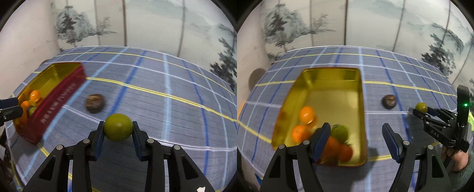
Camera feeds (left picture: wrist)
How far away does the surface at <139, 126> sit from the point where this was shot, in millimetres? About 145 millimetres
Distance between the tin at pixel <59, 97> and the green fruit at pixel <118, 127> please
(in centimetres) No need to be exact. About 15 centimetres
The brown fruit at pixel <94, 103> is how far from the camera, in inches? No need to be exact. About 6 inches
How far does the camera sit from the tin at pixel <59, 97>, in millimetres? About 167 millimetres
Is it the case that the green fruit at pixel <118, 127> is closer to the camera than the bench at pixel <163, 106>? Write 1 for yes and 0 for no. 1
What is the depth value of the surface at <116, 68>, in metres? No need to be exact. About 0.28 metres
